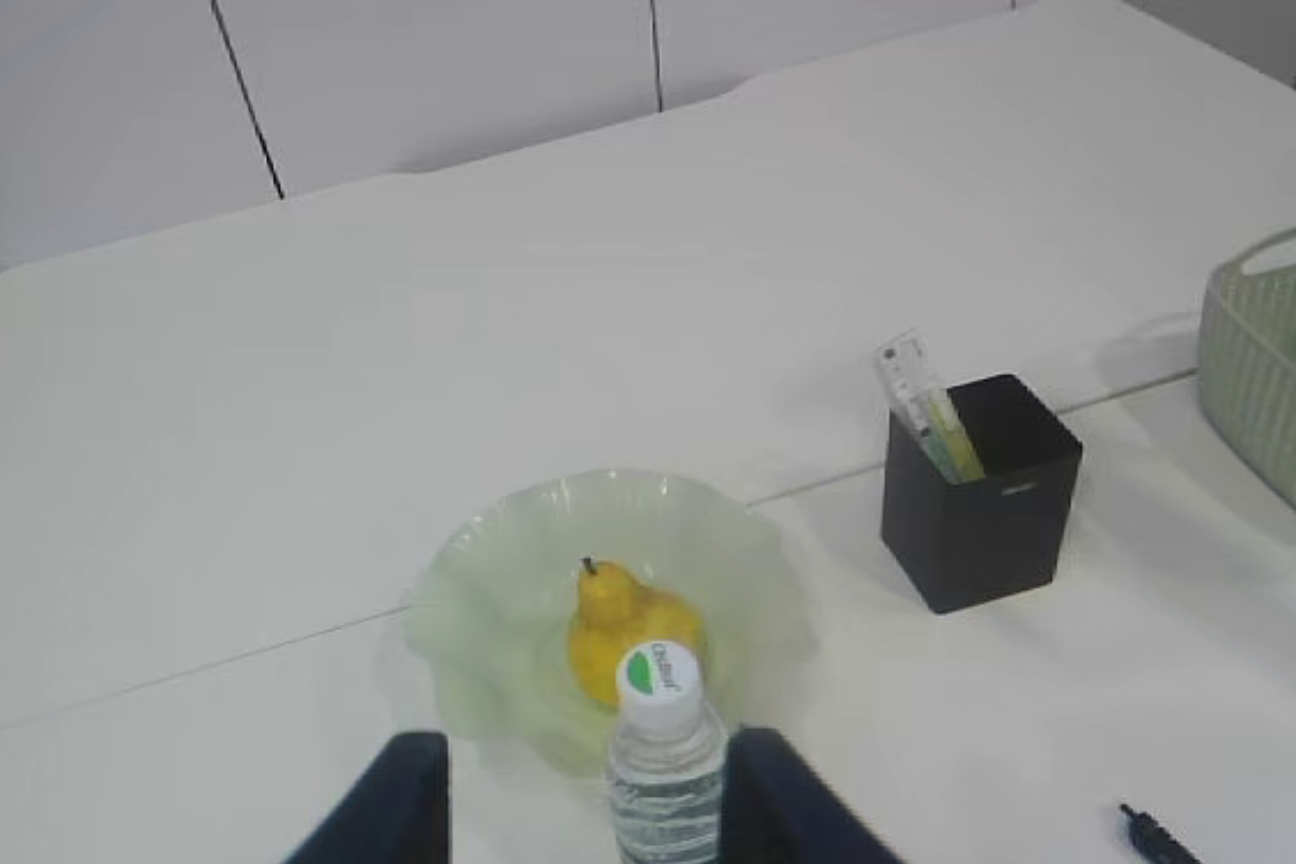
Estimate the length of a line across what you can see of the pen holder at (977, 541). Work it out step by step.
Real size ≈ 11.5 cm
Opposite edges: (883, 517), (1078, 464)
Size in the image = √((1078 − 883)² + (517 − 464)²) = 202 px
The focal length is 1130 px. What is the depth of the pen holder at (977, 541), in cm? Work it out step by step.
Depth = focal length × real size / size in the image = 1130 × 11.5 / 202 = 64.3 cm
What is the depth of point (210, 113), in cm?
107.5
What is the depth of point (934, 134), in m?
1.046
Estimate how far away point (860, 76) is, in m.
1.149
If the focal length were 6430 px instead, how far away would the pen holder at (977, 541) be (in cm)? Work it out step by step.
Depth = focal length × real size / size in the image = 6430 × 11.5 / 202 = 366.1 cm
